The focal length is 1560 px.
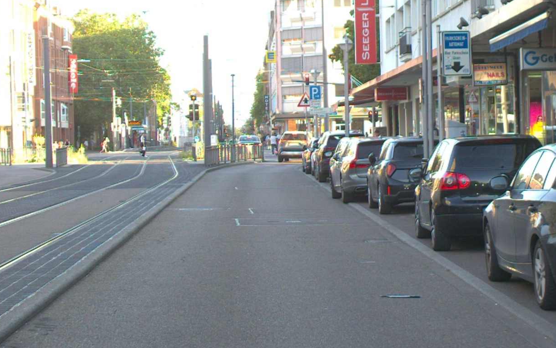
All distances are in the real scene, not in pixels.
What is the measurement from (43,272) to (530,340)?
6925 millimetres

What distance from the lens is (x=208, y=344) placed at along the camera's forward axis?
11.5 meters

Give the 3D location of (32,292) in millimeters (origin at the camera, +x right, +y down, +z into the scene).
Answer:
(-2322, 1116, 14730)

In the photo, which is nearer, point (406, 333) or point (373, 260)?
point (406, 333)

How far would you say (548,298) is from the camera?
13.2 meters

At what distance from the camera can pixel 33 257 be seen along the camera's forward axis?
19.1 metres

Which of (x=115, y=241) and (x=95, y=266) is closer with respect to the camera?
(x=95, y=266)

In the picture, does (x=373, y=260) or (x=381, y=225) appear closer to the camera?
(x=373, y=260)

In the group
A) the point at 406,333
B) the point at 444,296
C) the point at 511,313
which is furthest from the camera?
the point at 444,296

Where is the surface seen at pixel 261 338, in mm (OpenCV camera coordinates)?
(-125, 1239, 11845)

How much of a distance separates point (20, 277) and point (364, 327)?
17.2 feet

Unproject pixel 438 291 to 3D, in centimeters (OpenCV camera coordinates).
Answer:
(160, 116, 1563)

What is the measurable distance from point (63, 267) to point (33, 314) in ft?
15.8

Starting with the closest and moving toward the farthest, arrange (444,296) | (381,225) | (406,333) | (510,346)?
(510,346)
(406,333)
(444,296)
(381,225)

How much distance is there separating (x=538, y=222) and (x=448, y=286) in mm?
3233

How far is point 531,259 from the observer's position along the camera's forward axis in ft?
46.6

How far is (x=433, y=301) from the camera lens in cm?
1461

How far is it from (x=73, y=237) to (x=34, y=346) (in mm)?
11739

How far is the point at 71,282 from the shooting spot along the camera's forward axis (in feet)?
51.7

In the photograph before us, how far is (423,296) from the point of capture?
49.4 ft

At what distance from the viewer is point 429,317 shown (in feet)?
43.7

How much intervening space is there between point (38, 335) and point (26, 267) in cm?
569

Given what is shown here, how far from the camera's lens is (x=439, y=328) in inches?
496
